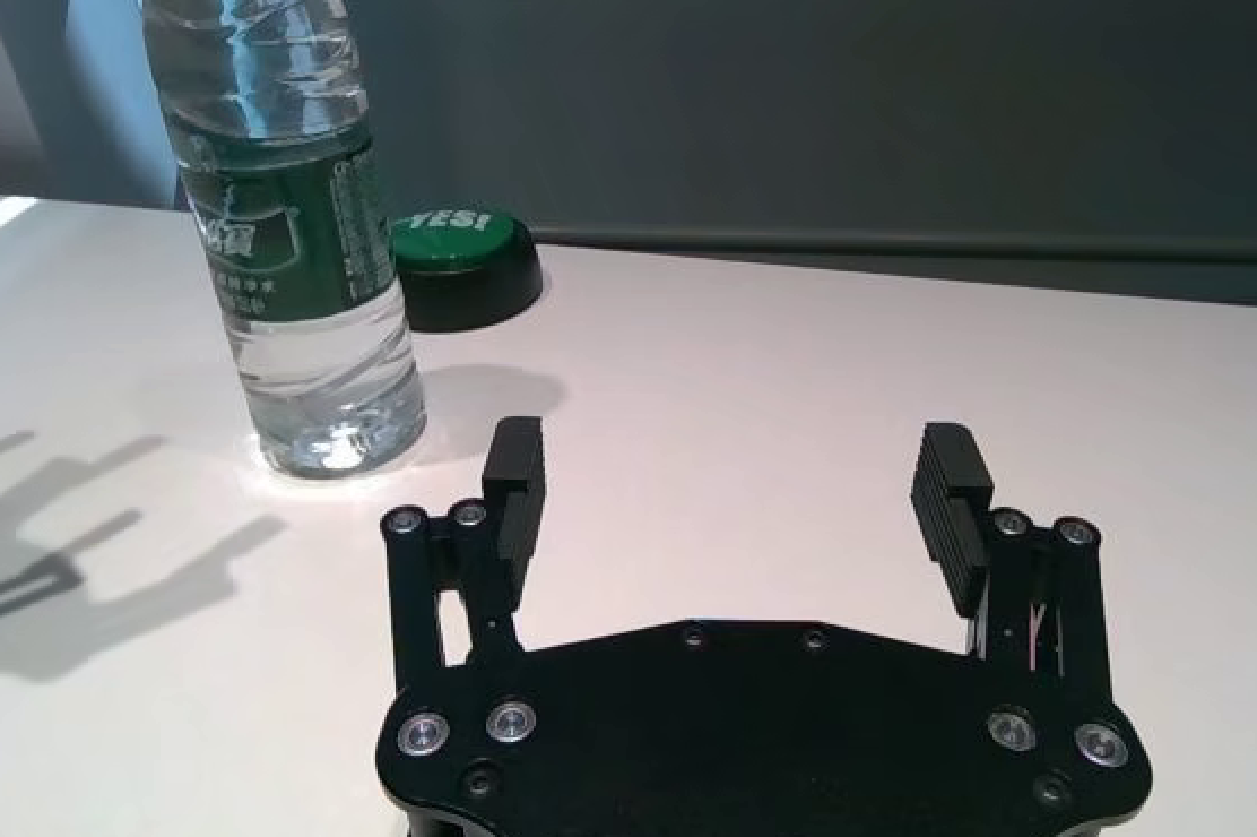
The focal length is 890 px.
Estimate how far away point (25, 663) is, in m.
0.25
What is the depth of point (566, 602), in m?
0.28
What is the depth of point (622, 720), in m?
0.10
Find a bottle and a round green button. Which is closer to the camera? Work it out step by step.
Bottle: pixel (283, 191), depth ≈ 26.7 cm
Round green button: pixel (457, 252), depth ≈ 41.3 cm
Depths: 26.7 < 41.3
Closer: bottle
